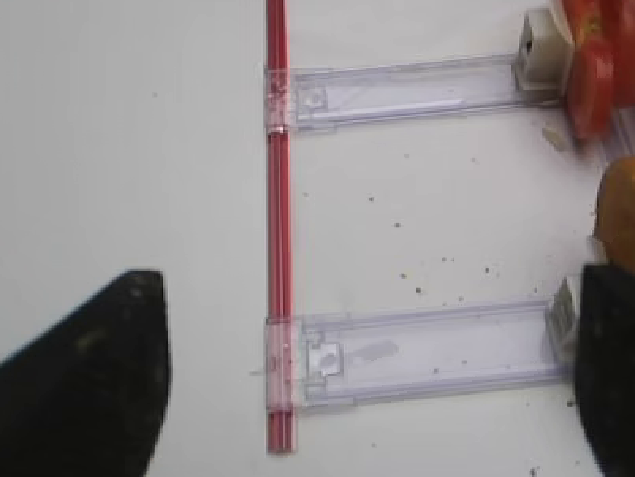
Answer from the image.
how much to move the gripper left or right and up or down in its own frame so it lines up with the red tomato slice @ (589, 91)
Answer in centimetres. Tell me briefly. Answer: Shift 10.0 centimeters to the right and 3.5 centimeters down.
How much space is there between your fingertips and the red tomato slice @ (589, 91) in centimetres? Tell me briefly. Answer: Distance is 24.9 centimeters.
